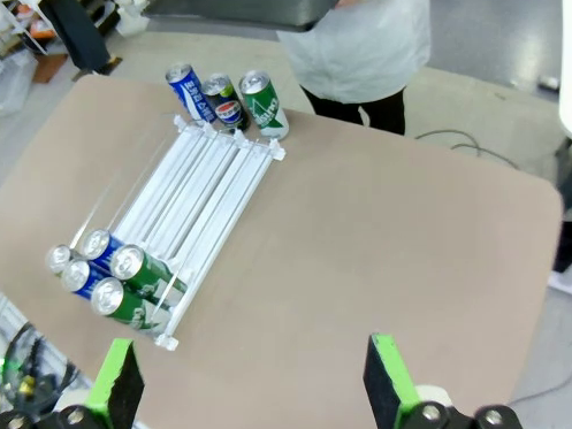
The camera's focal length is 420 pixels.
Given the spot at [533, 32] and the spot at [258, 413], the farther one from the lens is the spot at [533, 32].
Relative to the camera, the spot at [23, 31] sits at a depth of 8.8 feet.
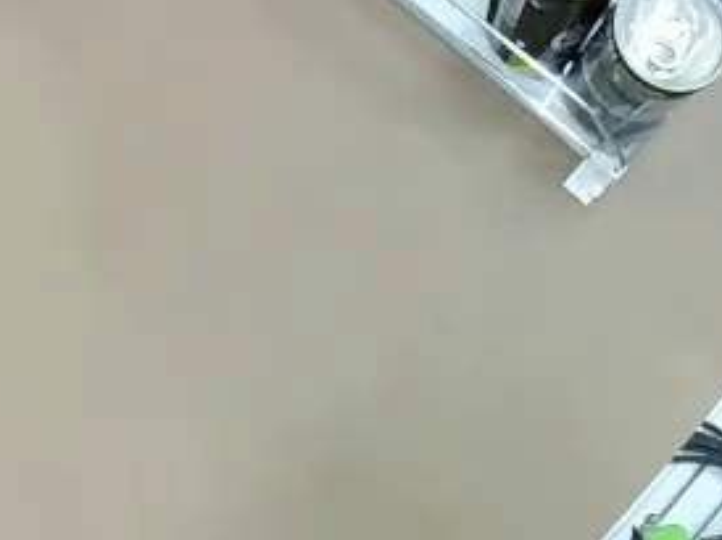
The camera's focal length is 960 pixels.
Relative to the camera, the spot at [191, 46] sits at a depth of 1.7 feet.
